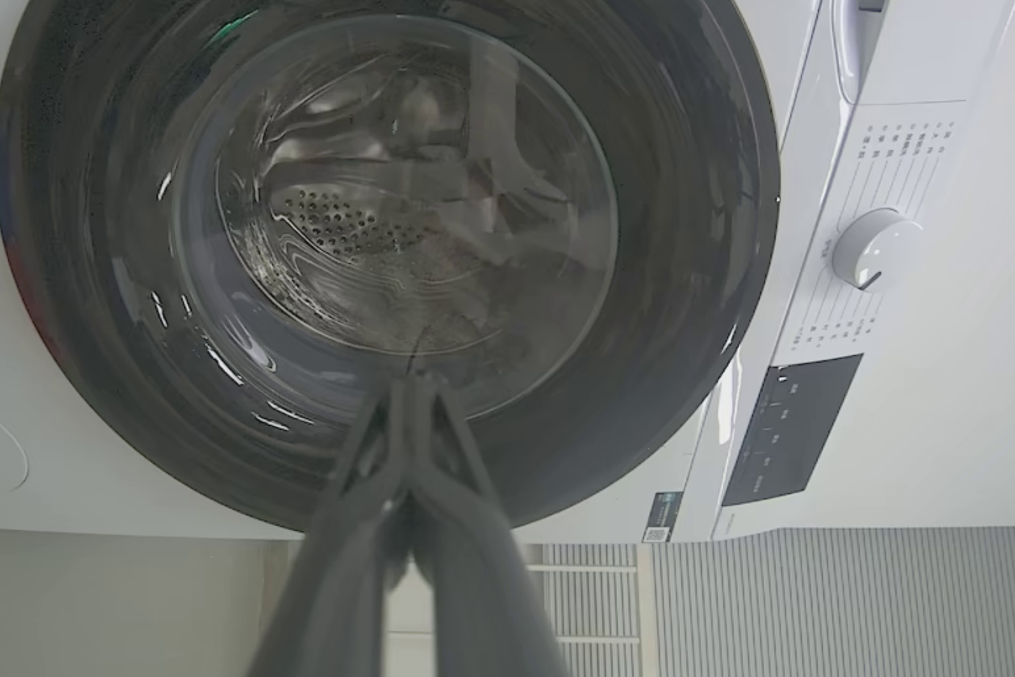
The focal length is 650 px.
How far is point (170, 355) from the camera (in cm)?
46.0
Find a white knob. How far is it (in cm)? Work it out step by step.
Position in the image: (872, 250)
Opposite edges: (855, 287), (898, 213)
Span in pixels = √((898 - 855)² + (287 - 213)²) = 86 px
True span ≈ 5.6 cm
Distance = focal length × true span / span in pixels = 650 × 5.6 / 86 = 42.3 cm
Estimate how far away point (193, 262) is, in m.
0.47
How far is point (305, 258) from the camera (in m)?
0.51
